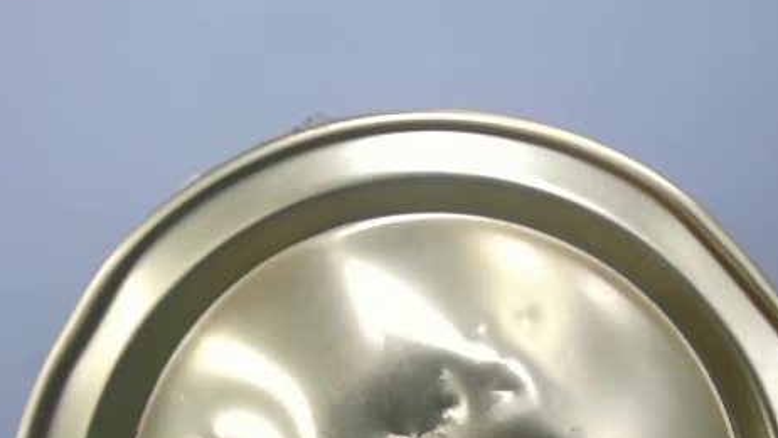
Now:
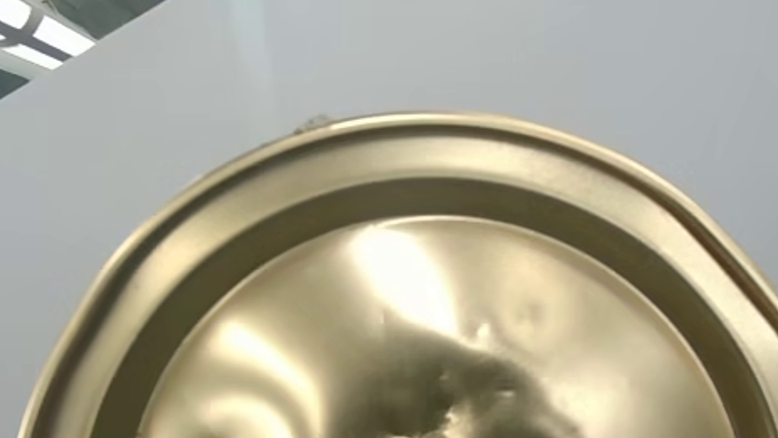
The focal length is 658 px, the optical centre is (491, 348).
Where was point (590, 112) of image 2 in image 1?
out of view
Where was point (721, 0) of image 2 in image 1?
out of view
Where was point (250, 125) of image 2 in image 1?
out of view
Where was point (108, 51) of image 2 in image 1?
out of view
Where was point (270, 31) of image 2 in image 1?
out of view
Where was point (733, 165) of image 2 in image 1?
out of view
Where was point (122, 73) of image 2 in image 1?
out of view
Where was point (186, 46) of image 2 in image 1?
out of view
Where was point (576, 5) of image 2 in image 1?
out of view
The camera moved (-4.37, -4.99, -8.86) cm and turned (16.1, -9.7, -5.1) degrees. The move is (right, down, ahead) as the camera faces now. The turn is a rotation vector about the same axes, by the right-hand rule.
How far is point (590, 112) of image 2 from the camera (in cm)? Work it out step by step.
Match in image 1: out of view, so can't triangulate
Estimated depth ≈ 42.6 cm
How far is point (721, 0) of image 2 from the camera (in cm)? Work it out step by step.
Match in image 1: out of view, so can't triangulate
Estimated depth ≈ 42.6 cm
